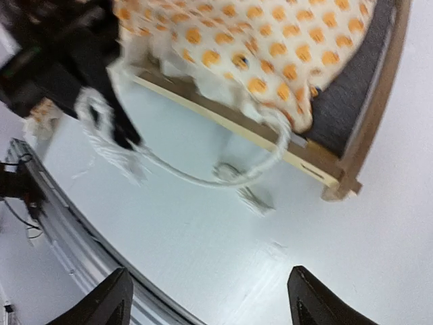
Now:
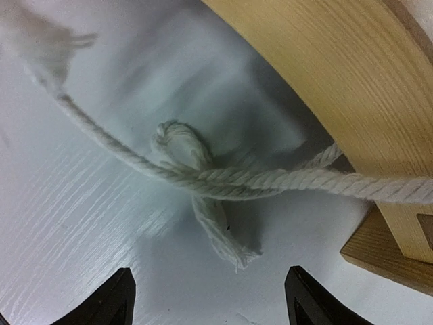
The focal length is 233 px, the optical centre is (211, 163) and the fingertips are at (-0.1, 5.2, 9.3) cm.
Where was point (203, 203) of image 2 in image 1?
[239, 192]
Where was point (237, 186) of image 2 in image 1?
[246, 179]
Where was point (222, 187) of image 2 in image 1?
[242, 182]
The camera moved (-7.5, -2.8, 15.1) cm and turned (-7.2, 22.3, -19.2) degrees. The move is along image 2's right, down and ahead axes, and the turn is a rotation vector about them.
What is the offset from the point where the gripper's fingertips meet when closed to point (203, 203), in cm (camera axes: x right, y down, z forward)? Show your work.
Same point in image 1: (239, 192)
Lens distortion: small
With the camera's turn undone = (239, 192) rotated by (7.2, -22.3, 19.2) degrees = (142, 155)
Disparity in x = 142 - 203 = -61 px
Pixels from centre = 142 - 211 = -69 px
Depth = (focal length × move right - pixels from centre × move ahead) / disparity = (233 × (-7.5) - (-69) × 15.1) / (-61) = (-1747.5 - (-1041.9)) / (-61) = -705.6 / (-61) = 11.6 cm
Right of the camera = (x - centre x) × depth / focal length = (203 - 211) × 11.6 / 233 = -0.4 cm
Down from the camera = (y - centre y) × depth / focal length = (203 - 163) × 11.6 / 233 = 2.0 cm
From the fingertips = (right, down, depth) - fingertips = (-0.4, 2.0, 11.6) - (-0.1, 5.2, 9.3) = (-0.3, -3.2, 2.3) cm
Would closing now pinch that exact spot? no
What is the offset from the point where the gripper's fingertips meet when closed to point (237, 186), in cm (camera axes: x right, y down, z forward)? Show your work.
Same point in image 1: (246, 179)
Lens distortion: small
With the camera's turn undone = (246, 179) rotated by (7.2, -22.3, 19.2) degrees = (153, 145)
Disparity in x = 153 - 237 = -84 px
Pixels from centre = 153 - 211 = -58 px
Depth = (focal length × move right - pixels from centre × move ahead) / disparity = (233 × (-7.5) - (-58) × 15.1) / (-84) = (-1747.5 - (-875.8)) / (-84) = -871.7 / (-84) = 10.4 cm
Right of the camera = (x - centre x) × depth / focal length = (237 - 211) × 10.4 / 233 = 1.2 cm
Down from the camera = (y - centre y) × depth / focal length = (186 - 163) × 10.4 / 233 = 1.0 cm
From the fingertips = (right, down, depth) - fingertips = (1.2, 1.0, 10.4) - (-0.1, 5.2, 9.3) = (1.3, -4.2, 1.1) cm
Would closing now pinch that exact spot? no
